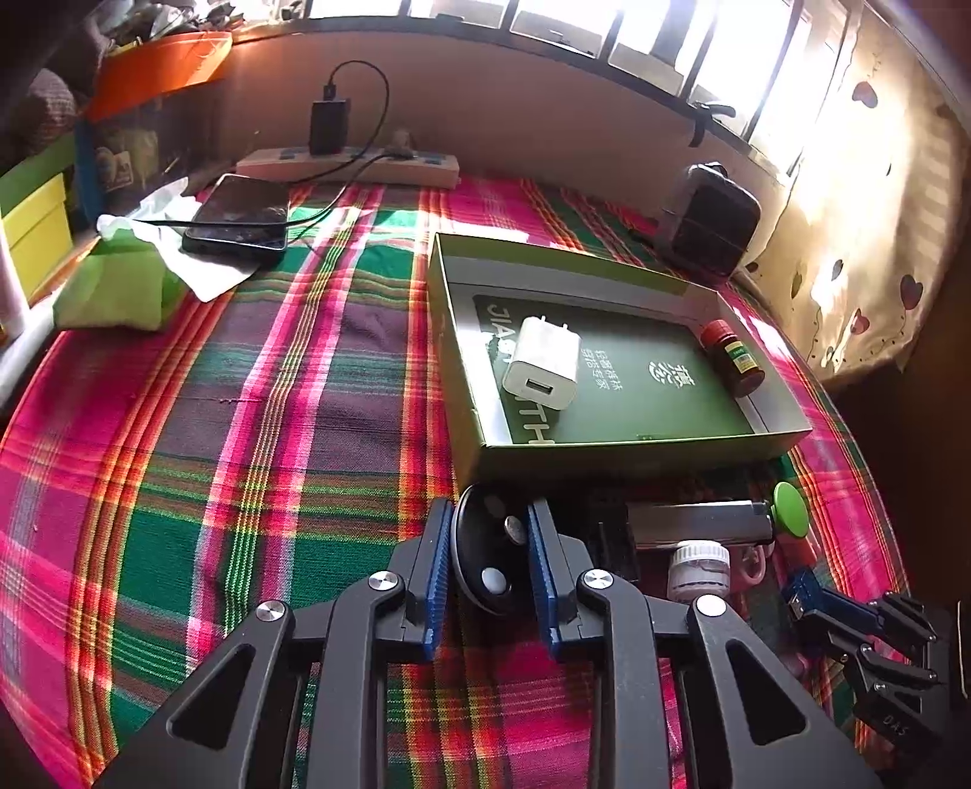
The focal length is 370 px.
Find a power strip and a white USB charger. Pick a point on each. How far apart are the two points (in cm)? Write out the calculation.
Power strip: pixel (346, 167), depth ~ 31.6 cm
White USB charger: pixel (544, 365), depth ~ 16.6 cm
Difference across the image ~ 29.5 cm
Depth difference = 31.6 - 16.6 = 15.0 cm
Total distance = sqrt(difference across the image**2 + depth difference**2) = sqrt(29.5**2 + 15.0**2) = 33.1 cm
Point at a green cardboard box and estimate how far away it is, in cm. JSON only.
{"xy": [613, 456], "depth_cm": 13.4}
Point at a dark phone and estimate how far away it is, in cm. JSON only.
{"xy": [240, 213], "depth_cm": 20.5}
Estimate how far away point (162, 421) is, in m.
0.12
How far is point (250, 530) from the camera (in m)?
0.11
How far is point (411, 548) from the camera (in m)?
0.10
